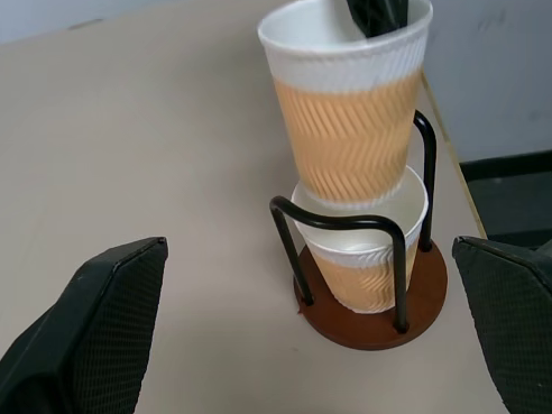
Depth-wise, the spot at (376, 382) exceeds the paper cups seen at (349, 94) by 0.101 m.
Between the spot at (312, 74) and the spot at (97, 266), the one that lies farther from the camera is the spot at (312, 74).
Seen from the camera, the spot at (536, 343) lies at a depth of 0.073 m.
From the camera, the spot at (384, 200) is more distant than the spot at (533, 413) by 0.144 m.
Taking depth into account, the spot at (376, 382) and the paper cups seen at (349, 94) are 0.184 m apart.
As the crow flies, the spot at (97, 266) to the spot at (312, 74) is 0.115 m.
